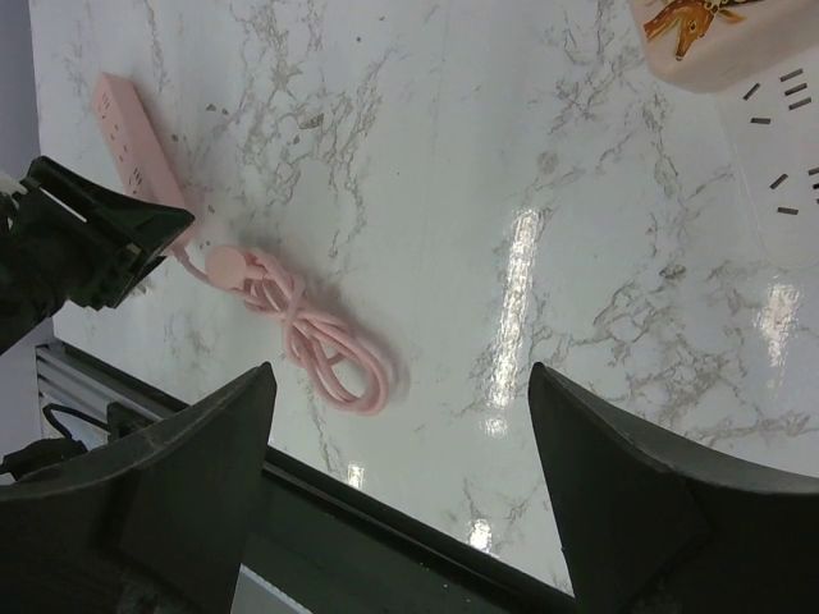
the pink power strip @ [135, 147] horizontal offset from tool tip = left by 248 millimeters
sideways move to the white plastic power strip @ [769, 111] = right by 161 millimeters
